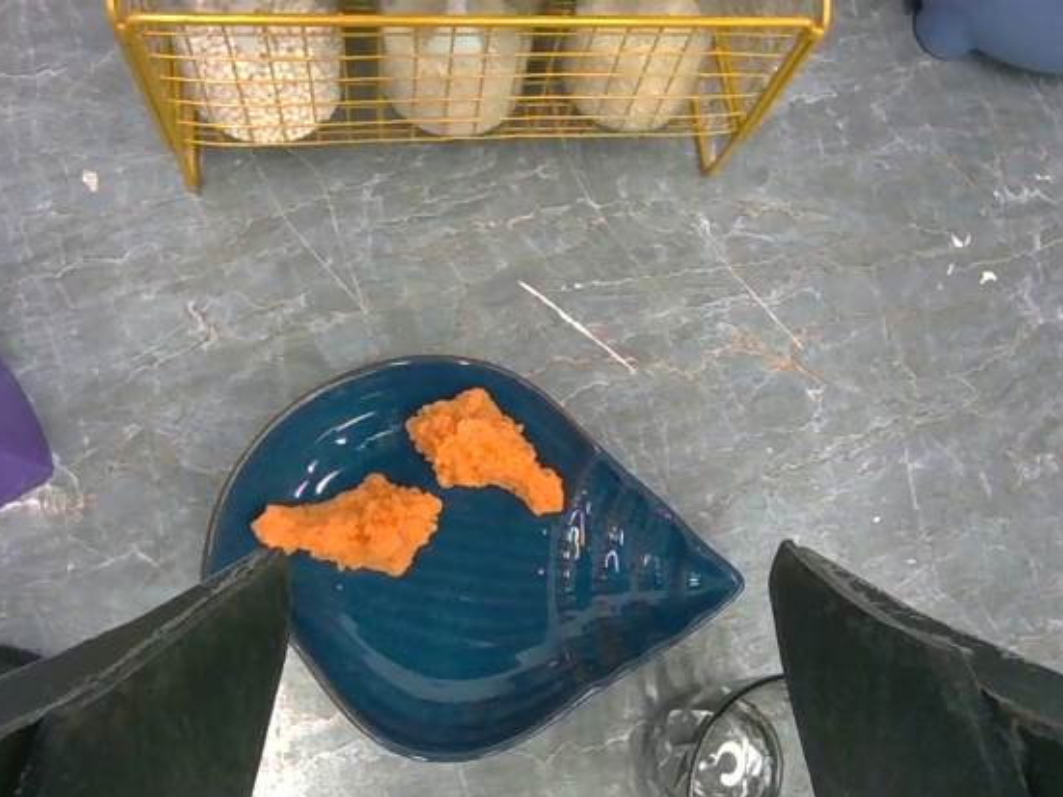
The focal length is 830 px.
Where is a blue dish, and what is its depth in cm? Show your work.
Location: (454, 651)
Edges: (327, 690), (581, 430)
Size in the image = sqrt((581 - 327)**2 + (690 - 430)**2) = 363 px
Physical size ~ 14.7 cm
Depth = focal length * physical size / size in the image = 830 * 14.7 / 363 = 33.6 cm
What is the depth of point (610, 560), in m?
0.356
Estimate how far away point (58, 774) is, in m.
0.076
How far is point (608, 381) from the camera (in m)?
0.396
